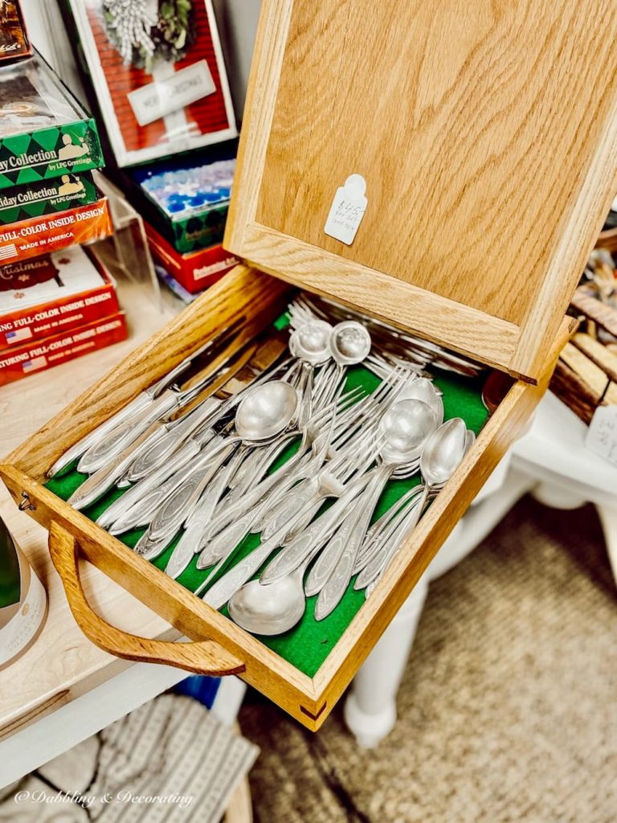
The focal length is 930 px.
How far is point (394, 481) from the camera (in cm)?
67.9
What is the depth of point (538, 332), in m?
0.640
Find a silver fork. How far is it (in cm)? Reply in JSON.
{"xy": [263, 551], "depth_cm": 62.8}
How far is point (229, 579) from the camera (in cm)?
61.5
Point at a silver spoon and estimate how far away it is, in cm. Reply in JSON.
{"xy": [353, 528], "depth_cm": 64.0}
